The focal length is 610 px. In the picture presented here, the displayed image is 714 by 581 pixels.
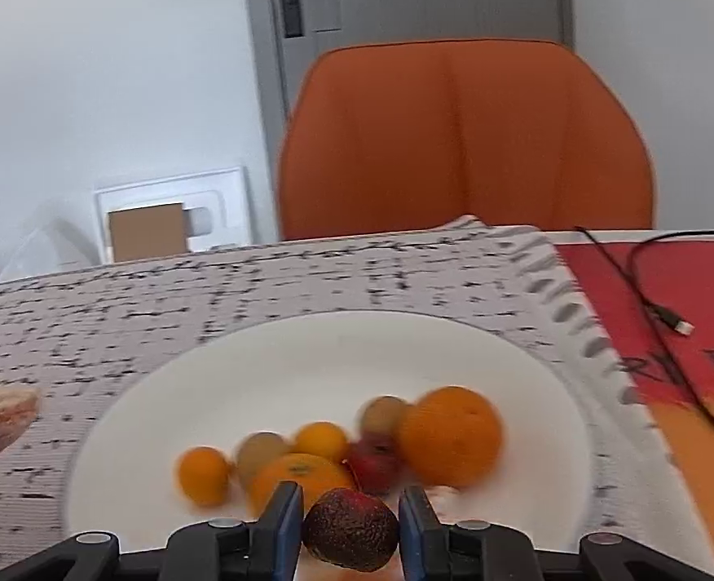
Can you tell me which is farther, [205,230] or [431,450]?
[205,230]

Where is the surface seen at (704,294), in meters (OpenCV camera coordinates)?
(0.254, -0.002, 0.394)

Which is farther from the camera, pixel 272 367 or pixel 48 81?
pixel 48 81

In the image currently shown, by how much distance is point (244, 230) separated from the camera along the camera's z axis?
1765 mm

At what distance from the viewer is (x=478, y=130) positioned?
2.551 ft

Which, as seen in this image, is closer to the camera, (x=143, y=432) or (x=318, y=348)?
(x=143, y=432)

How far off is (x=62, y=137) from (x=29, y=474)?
165.4 cm

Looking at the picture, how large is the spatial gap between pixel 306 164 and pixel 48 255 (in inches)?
48.38

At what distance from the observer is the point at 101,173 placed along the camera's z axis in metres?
1.70

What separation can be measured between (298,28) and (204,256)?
124.1cm

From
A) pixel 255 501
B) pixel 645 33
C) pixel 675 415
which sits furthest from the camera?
pixel 645 33

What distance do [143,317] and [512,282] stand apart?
0.26 m

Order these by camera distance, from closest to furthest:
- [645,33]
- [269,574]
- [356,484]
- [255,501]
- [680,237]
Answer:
1. [269,574]
2. [255,501]
3. [356,484]
4. [680,237]
5. [645,33]

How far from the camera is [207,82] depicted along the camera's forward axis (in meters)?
1.61

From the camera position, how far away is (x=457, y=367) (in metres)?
0.28

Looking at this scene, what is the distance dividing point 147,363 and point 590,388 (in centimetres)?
25.7

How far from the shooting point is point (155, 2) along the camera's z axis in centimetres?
150.6

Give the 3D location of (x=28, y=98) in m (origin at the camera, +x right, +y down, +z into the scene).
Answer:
(-0.988, -0.604, 1.592)

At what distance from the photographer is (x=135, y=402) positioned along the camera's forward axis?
266mm

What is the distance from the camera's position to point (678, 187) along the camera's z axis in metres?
1.12

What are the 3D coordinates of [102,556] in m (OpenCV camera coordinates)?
(-0.038, 0.039, 0.079)

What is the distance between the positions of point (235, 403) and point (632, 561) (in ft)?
0.78

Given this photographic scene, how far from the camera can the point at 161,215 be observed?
67.37 inches
